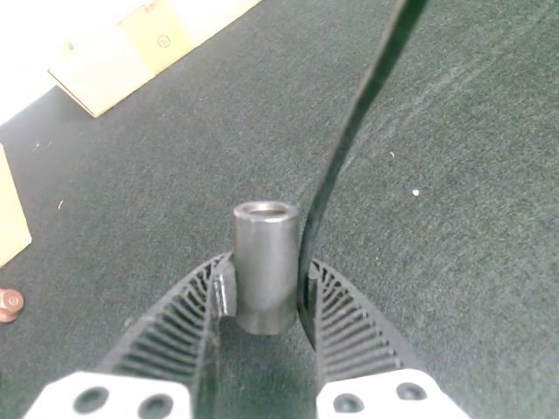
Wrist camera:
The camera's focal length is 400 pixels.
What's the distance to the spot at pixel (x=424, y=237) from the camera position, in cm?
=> Close to 17.3 cm.
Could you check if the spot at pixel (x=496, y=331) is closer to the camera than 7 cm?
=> no
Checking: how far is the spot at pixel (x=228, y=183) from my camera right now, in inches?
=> I'd say 9.2 in.
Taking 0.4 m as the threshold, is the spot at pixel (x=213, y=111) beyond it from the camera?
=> no
